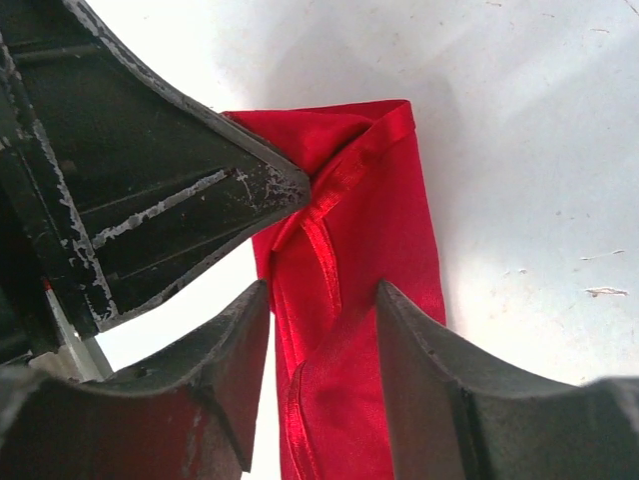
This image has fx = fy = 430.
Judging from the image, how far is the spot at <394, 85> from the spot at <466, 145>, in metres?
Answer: approximately 0.036 metres
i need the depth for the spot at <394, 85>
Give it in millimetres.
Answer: approximately 165 millimetres
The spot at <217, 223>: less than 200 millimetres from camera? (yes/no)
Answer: yes
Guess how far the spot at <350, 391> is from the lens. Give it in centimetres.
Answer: approximately 17.1 centimetres
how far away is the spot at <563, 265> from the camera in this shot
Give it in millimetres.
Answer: approximately 149 millimetres
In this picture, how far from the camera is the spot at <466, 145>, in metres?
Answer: approximately 0.157 metres
